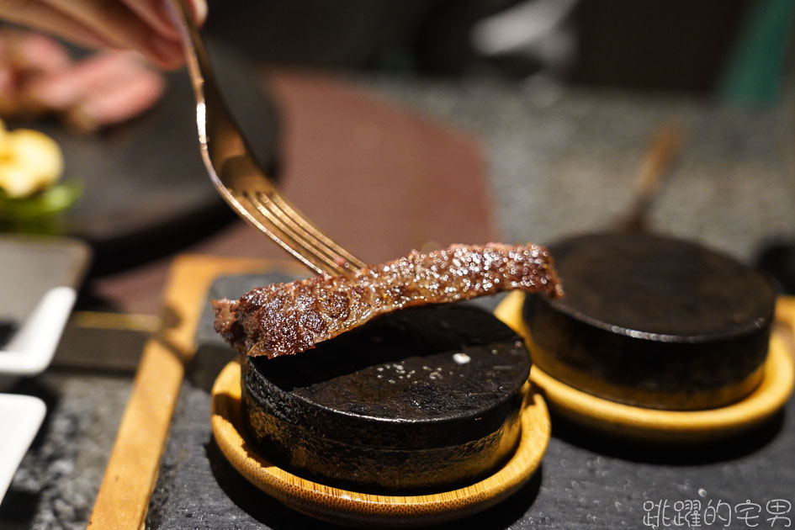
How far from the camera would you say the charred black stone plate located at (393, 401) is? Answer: 31.1 cm
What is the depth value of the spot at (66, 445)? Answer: 36.7 cm
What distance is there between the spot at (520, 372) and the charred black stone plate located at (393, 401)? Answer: 4.1 cm
